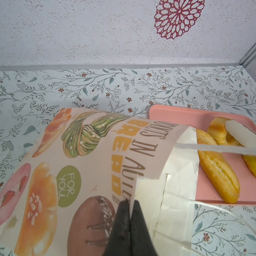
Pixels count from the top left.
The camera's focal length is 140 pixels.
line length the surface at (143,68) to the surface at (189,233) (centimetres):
51
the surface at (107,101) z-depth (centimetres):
45
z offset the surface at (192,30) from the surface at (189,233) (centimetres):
35
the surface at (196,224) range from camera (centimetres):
33
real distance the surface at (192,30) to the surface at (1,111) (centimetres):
66
